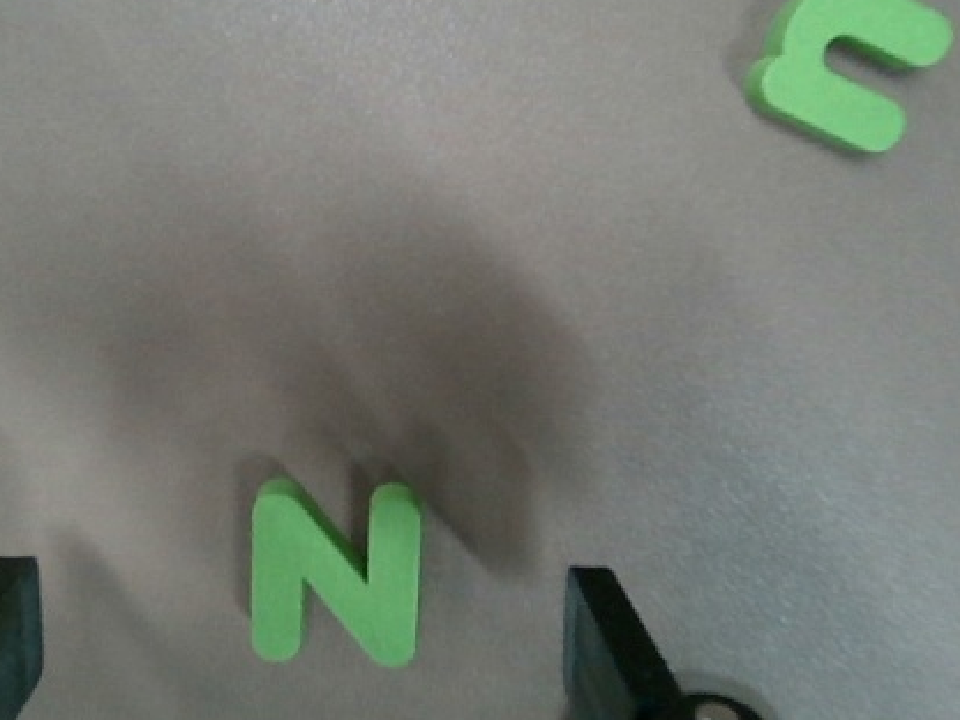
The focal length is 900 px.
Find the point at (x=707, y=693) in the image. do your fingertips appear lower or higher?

Higher.

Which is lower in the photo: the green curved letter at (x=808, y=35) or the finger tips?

The finger tips.

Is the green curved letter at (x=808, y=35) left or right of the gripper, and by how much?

Right 81mm.

